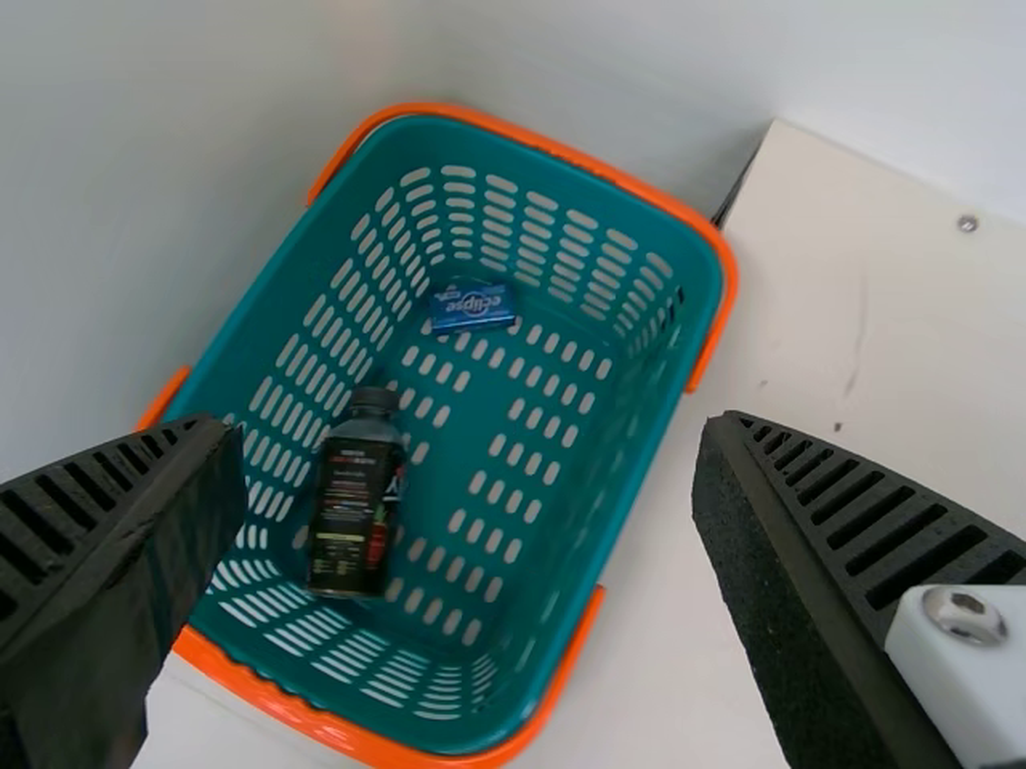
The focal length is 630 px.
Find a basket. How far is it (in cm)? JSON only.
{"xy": [533, 420], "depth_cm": 56.6}
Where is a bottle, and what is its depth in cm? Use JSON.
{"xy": [361, 452], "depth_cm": 48.2}
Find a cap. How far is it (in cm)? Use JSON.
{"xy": [364, 396], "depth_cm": 51.2}
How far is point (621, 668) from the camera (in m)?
0.379
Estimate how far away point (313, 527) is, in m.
0.470
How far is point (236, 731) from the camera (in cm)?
42.9
